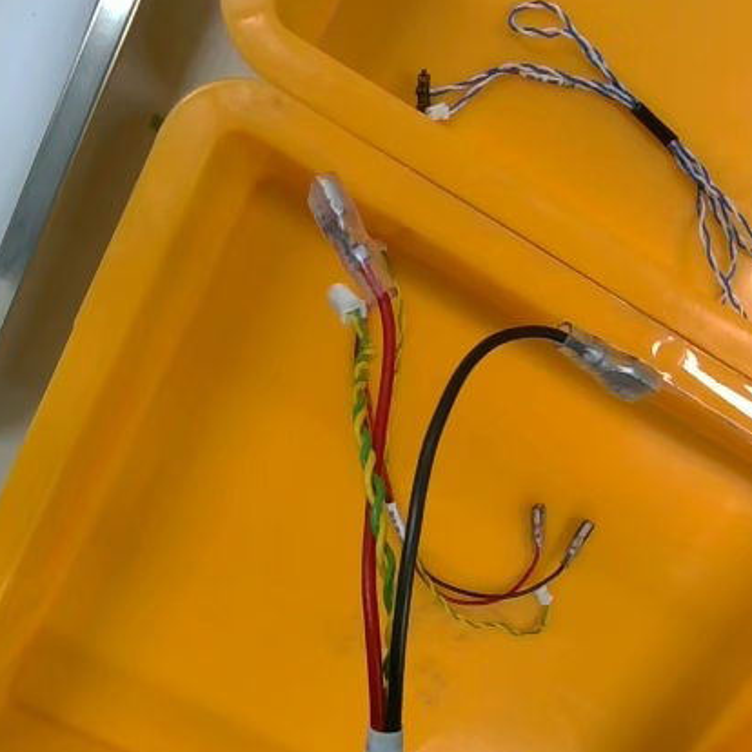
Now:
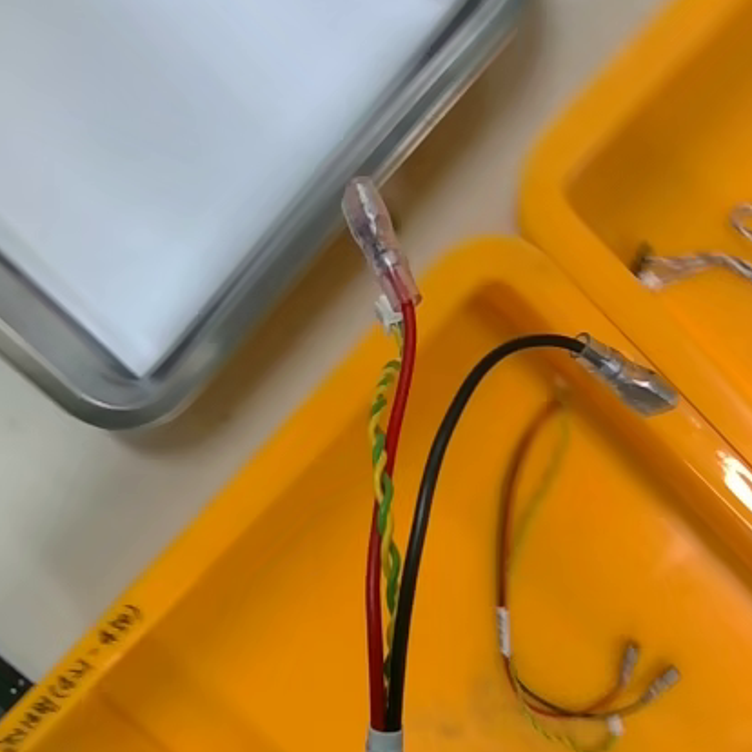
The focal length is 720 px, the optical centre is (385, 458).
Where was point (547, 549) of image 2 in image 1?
[419, 429]
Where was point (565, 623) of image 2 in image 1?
[461, 503]
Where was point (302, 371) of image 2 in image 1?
hidden
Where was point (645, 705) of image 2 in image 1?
[567, 567]
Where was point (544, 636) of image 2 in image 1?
[443, 522]
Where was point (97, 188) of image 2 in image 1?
out of view
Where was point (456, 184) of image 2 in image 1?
[209, 62]
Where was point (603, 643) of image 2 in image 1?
[507, 514]
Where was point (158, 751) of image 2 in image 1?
[89, 742]
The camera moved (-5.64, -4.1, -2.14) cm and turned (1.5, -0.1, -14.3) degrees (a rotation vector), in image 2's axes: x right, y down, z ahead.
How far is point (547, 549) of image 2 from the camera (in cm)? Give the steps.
Same point in image 1: (419, 429)
Lens distortion: small
Corrected for the turn = (419, 429) rotated by (-1.5, 0.1, 14.3) degrees = (424, 457)
Parallax in x = 424 − 547 = -123 px
Pixels from centre = 424 − 385 = 39 px
Depth = (focal length × move right − pixels from centre × move ahead) ÷ parallax = (720 × (-5.64) − 39 × (-2.14)) ÷ (-123) = (-4060.8 − (-83.46)) ÷ (-123) = -3977.34 ÷ (-123) = 32.3 cm
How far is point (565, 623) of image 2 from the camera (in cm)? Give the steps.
Same point in image 1: (461, 503)
Lens distortion: small
Corrected for the turn = (461, 503) rotated by (-1.5, 0.1, 14.3) degrees = (447, 539)
Parallax in x = 447 − 565 = -118 px
Pixels from centre = 447 − 385 = 62 px
Depth = (focal length × move right − pixels from centre × move ahead) ÷ parallax = (720 × (-5.64) − 62 × (-2.14)) ÷ (-118) = (-4060.8 − (-132.68)) ÷ (-118) = -3928.12 ÷ (-118) = 33.3 cm
